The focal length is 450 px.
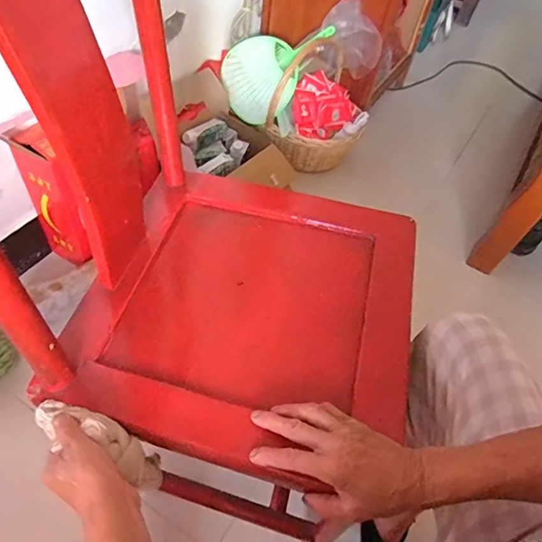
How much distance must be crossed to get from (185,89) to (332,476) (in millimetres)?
1123

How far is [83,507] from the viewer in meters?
0.364

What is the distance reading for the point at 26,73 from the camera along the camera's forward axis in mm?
355

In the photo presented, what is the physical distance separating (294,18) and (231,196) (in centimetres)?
105.6

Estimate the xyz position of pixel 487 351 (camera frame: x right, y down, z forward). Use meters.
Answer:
(0.250, 0.094, 0.527)

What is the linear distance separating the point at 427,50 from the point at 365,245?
1965mm

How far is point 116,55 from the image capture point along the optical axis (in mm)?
1050

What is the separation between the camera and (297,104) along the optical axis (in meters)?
1.305

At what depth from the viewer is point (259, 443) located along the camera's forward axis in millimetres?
452

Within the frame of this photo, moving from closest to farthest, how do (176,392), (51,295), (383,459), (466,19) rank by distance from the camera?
(383,459)
(176,392)
(51,295)
(466,19)

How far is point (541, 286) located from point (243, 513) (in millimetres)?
1041

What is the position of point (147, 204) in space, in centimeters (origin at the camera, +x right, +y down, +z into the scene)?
(-19.6, -10.6, 70.4)

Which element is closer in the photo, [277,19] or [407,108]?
[277,19]

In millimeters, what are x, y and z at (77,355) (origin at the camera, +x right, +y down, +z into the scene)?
(-225, 98, 507)

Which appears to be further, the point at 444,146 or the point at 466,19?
the point at 466,19

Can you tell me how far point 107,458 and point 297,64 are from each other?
1210 mm

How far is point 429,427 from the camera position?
1.799 feet

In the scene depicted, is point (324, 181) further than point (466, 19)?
No

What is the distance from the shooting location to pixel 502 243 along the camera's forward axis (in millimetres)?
1172

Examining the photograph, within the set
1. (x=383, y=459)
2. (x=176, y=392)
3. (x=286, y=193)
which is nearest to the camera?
(x=383, y=459)

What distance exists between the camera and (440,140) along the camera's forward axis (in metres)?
1.871

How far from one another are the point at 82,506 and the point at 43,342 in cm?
15.1

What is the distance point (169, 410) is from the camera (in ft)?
1.544
